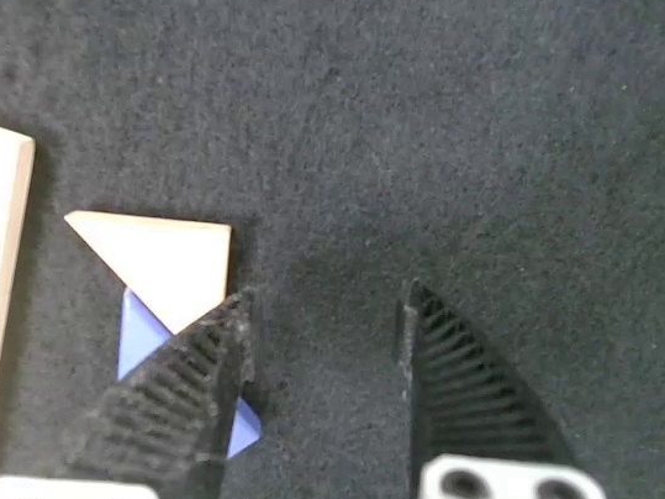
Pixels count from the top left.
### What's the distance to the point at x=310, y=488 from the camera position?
150 mm

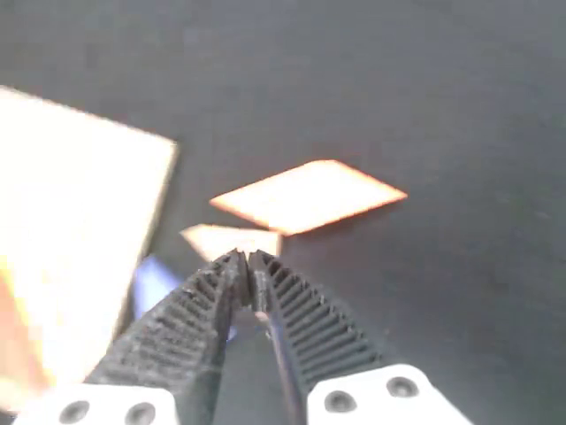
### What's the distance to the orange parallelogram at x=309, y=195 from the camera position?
174 mm

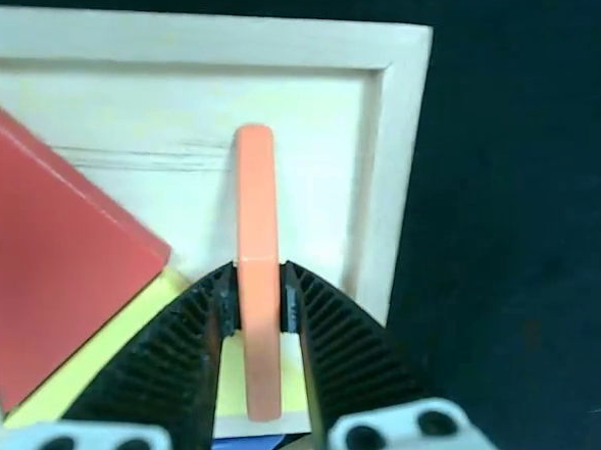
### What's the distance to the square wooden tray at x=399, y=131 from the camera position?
125 mm

